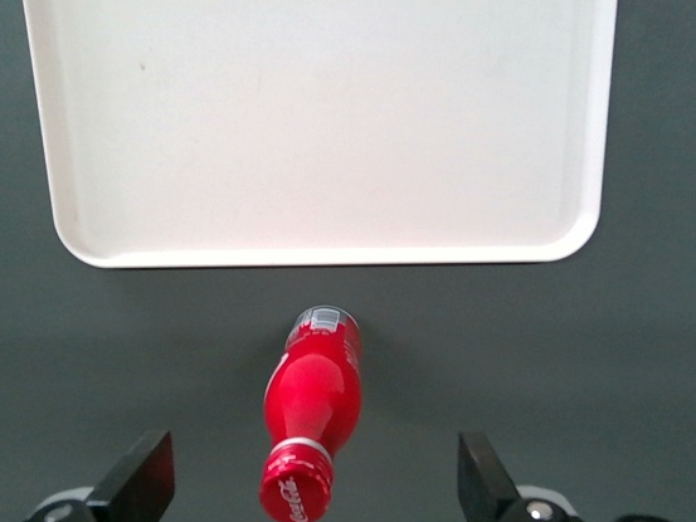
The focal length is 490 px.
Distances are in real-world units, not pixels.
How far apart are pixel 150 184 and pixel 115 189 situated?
26 mm

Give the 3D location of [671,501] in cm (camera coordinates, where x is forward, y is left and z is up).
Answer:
(38.7, -26.1, -19.5)

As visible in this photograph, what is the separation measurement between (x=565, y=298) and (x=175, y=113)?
30.8 centimetres

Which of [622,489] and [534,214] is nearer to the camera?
[534,214]

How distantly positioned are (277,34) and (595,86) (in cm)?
21.6

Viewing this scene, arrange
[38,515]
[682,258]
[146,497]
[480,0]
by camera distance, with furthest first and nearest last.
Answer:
[682,258] > [480,0] > [146,497] > [38,515]

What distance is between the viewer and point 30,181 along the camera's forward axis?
1.112 feet

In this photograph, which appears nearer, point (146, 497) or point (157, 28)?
point (146, 497)

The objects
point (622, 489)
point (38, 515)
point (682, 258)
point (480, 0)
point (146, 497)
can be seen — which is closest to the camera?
point (38, 515)

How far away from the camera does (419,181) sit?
1.120 ft

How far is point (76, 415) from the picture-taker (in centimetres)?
37.0

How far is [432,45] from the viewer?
0.326 meters

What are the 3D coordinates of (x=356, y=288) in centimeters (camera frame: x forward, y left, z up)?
(35.4, -0.6, -2.0)

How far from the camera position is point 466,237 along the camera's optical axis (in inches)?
13.71

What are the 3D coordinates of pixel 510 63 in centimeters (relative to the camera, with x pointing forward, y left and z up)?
(32.8, -10.9, 13.2)

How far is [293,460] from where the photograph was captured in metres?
0.190

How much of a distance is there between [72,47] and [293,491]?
1.041 ft

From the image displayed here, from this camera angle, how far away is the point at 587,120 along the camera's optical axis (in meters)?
0.335

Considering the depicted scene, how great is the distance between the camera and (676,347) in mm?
365

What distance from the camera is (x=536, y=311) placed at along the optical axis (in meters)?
0.359

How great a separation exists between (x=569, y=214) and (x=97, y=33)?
0.347 meters

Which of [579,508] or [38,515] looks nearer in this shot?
[38,515]

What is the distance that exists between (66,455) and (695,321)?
0.497 metres
